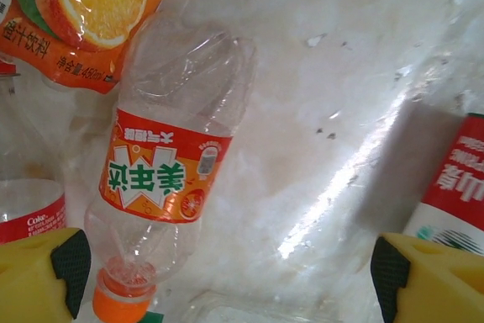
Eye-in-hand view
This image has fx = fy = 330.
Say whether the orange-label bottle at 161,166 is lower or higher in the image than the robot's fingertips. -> In the image, the orange-label bottle at 161,166 appears higher than the robot's fingertips.
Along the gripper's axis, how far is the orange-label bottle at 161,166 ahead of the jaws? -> It's 4.7 cm.
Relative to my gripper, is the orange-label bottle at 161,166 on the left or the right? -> Confirmed: left.
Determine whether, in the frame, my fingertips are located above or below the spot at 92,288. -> The fingertips appear above the spot at 92,288 in the frame.
